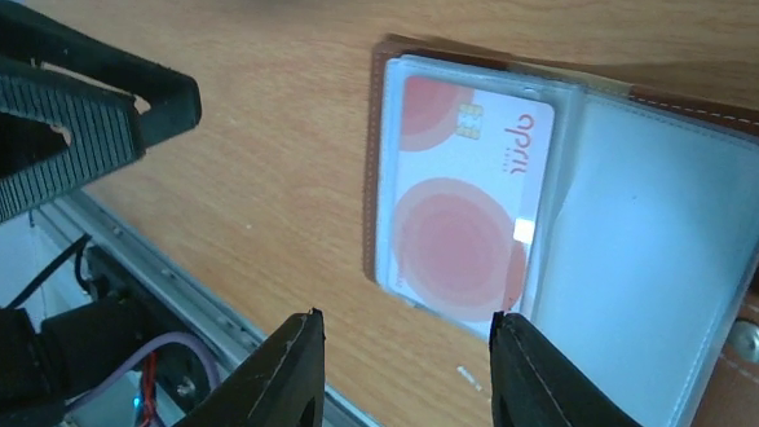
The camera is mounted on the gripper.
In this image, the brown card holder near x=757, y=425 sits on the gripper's right.
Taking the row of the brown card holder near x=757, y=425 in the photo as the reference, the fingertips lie above it.
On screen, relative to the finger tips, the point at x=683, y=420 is lower.
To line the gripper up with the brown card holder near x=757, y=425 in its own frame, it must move 3.7 cm down.
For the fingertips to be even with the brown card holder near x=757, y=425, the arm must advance 1.0 cm.
